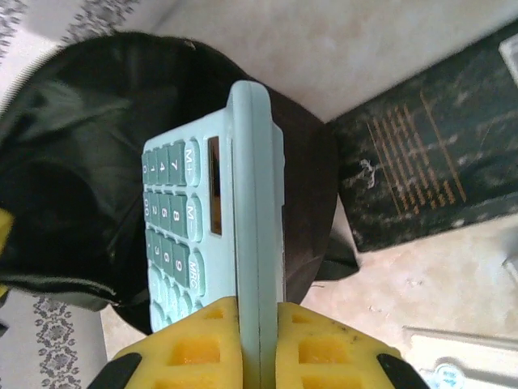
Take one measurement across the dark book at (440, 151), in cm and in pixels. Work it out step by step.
True size ≈ 14.4 cm
Opposite edges: (419, 73), (460, 226)
Size in pixels = sqrt((460 - 419)^2 + (226 - 73)^2) = 158 px
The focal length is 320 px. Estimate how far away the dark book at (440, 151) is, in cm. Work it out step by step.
Depth = focal length * true size / size in pixels = 320 * 14.4 / 158 = 29.2 cm
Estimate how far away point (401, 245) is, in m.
0.314
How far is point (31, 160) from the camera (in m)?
0.236
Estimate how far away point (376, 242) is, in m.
0.308
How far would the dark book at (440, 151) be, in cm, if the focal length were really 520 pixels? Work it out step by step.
Depth = focal length * true size / size in pixels = 520 * 14.4 / 158 = 47.4 cm
